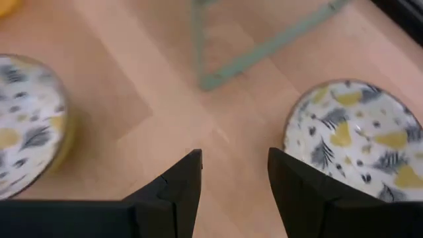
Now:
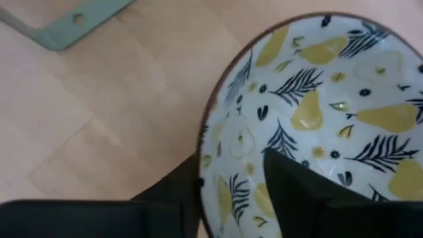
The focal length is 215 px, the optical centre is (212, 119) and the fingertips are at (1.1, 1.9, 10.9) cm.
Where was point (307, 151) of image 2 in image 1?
[341, 159]
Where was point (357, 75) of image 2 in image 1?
[370, 113]
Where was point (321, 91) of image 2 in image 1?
[349, 122]
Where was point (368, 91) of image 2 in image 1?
[378, 123]
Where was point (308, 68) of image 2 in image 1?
[340, 107]
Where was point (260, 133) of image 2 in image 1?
[310, 143]
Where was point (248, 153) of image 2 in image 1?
[303, 153]
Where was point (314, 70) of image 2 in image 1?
[344, 108]
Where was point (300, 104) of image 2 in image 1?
[336, 129]
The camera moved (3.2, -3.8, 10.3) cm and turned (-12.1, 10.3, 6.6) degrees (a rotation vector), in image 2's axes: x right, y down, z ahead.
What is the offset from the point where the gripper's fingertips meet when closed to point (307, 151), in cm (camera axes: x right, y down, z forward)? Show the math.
Same point in image 1: (341, 159)
Lens distortion: small
Corrected for the turn = (341, 159) rotated by (12.1, -10.3, -6.6) degrees = (293, 100)
Parallax in y = 100 - 151 = -51 px
Pixels from centre = 100 - 119 = -19 px
Depth = (focal length · move down - pixels from centre · move ahead) / parallax = (215 · (-3.8) - (-19) · 10.3) / (-51) = (-817 - (-195.7)) / (-51) = -621.3 / (-51) = 12.2 cm
Right of the camera = (x - centre x) · depth / focal length = (307 - 212) · 12.2 / 215 = 5.4 cm
Down from the camera = (y - centre y) · depth / focal length = (151 - 119) · 12.2 / 215 = 1.8 cm
Offset = (right, down, depth) - fingertips = (5.4, 1.8, 12.2) - (1.1, 1.9, 10.9) = (4.3, -0.1, 1.3) cm
Between the fingers? maybe
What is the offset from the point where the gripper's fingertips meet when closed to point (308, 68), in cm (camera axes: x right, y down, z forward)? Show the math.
Same point in image 1: (340, 107)
Lens distortion: small, but the point shifts too little to triangulate reliably
Depth ≈ 11.4 cm
Right of the camera = (x - centre x) · depth / focal length = (308 - 212) · 11.4 / 215 = 5.1 cm
Down from the camera = (y - centre y) · depth / focal length = (68 - 119) · 11.4 / 215 = -2.7 cm
Offset = (right, down, depth) - fingertips = (5.1, -2.7, 11.4) - (1.1, 1.9, 10.9) = (4.0, -4.6, 0.5) cm
Between the fingers? no
